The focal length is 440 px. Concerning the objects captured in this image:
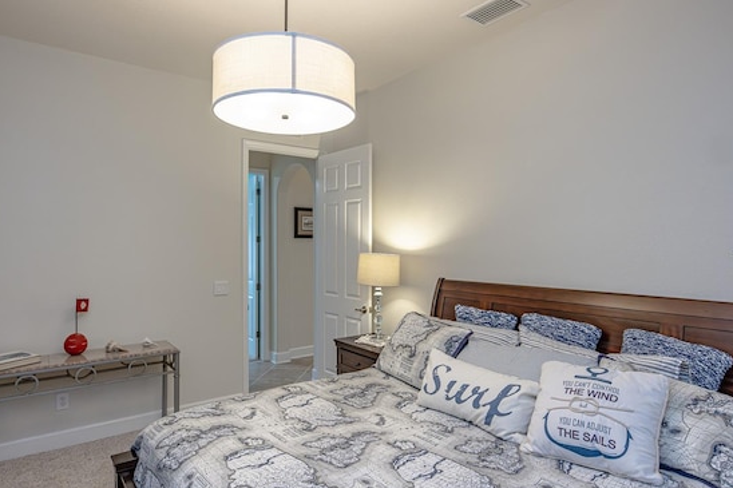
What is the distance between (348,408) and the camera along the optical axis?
6.86ft

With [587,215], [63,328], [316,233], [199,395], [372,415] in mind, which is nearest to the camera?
[372,415]

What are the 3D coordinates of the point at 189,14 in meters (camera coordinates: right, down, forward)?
(-1.05, -1.36, 2.62)

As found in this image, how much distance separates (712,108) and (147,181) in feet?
11.8

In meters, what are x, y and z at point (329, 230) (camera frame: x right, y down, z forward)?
(-0.36, -0.13, 4.25)

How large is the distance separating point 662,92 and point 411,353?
72.4 inches

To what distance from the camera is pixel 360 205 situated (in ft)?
12.7

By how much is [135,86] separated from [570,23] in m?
3.07

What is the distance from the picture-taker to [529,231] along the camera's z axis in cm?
280

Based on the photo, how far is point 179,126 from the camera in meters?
3.62

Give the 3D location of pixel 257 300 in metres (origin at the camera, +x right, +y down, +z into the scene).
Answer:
(-1.37, 0.71, 5.49)

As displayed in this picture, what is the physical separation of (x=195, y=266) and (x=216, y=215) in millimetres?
472

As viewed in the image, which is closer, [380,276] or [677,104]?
[677,104]

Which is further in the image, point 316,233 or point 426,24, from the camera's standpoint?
point 316,233

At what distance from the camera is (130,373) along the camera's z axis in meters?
3.25

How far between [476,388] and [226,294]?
2601 mm

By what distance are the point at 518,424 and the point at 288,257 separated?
13.2 ft

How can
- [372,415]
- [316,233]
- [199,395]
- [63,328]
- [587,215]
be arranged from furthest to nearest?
[316,233] → [199,395] → [63,328] → [587,215] → [372,415]

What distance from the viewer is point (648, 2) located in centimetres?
233

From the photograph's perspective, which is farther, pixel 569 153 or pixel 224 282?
pixel 224 282

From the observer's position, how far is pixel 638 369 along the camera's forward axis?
1838mm

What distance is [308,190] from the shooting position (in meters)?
5.59

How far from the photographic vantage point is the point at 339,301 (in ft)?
13.4
